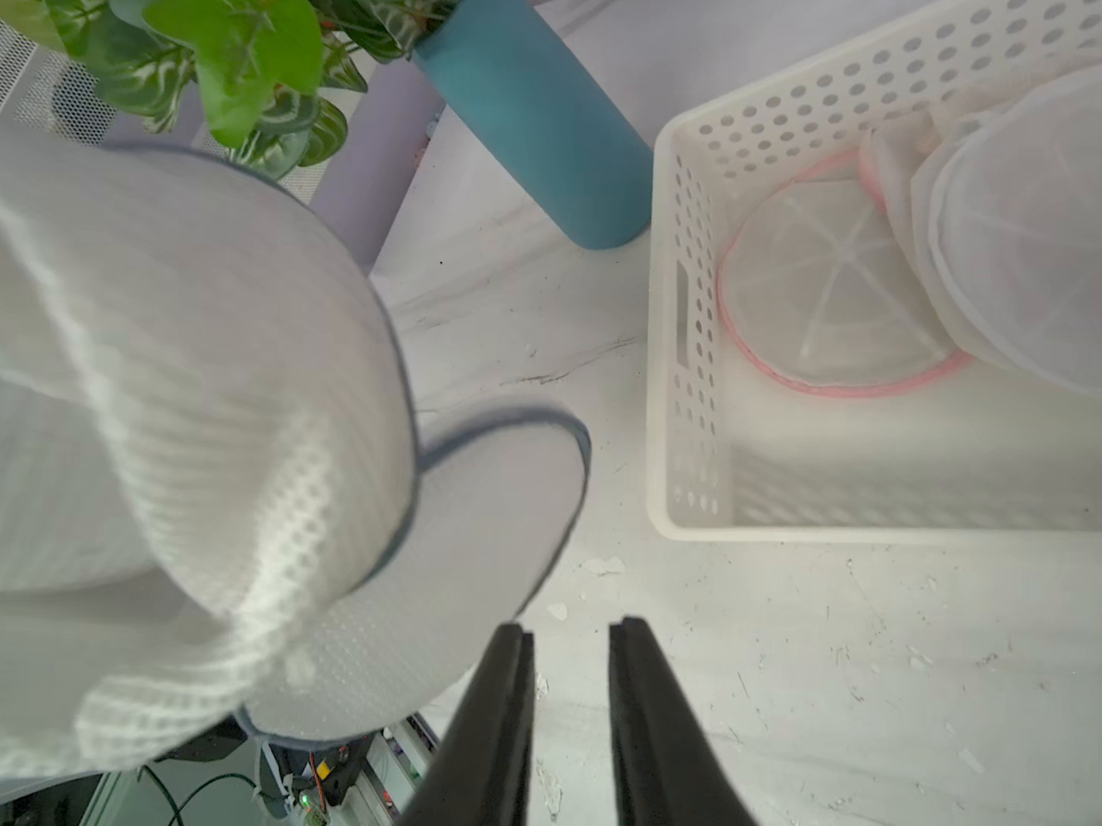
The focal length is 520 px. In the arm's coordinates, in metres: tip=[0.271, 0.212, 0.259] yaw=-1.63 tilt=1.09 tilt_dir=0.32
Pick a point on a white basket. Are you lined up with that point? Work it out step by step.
White basket: pixel (994, 450)
Spot straight below the gripper: (844, 658)
Error right in the picture ≈ 0.089 m
Error up in the picture ≈ 0.085 m
Picture right, in the arm's axes = (cos(yaw), sin(yaw)) = (cos(-1.63), sin(-1.63)) = (-0.059, -0.998)
Picture up, in the arm's axes = (-sin(yaw), cos(yaw)) = (0.998, -0.059)
Move = error right * picture right + error up * picture up = 0.089 * (-0.059, -0.998) + 0.085 * (0.998, -0.059) = (0.080, -0.094) m
New position = tip + move = (0.271, 0.212) + (0.080, -0.094) = (0.351, 0.118) m
Distance to move = sqrt(0.080^2 + (-0.094)^2) = 0.123 m
Lined up (within 0.02 m)? 0.123 >= 0.02, so no
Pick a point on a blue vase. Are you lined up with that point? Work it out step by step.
Blue vase: pixel (499, 64)
Spot straight below the gripper: (844, 658)
Error right in the picture ≈ -0.090 m
Error up in the picture ≈ 0.295 m
Picture right, in the arm's axes = (cos(yaw), sin(yaw)) = (cos(-1.63), sin(-1.63)) = (-0.059, -0.998)
Picture up, in the arm's axes = (-sin(yaw), cos(yaw)) = (0.998, -0.059)
Move = error right * picture right + error up * picture up = -0.090 * (-0.059, -0.998) + 0.295 * (0.998, -0.059) = (0.300, 0.072) m
New position = tip + move = (0.271, 0.212) + (0.300, 0.072) = (0.571, 0.284) m
Distance to move = sqrt(0.300^2 + 0.072^2) = 0.309 m
Lined up (within 0.02 m)? 0.309 >= 0.02, so no
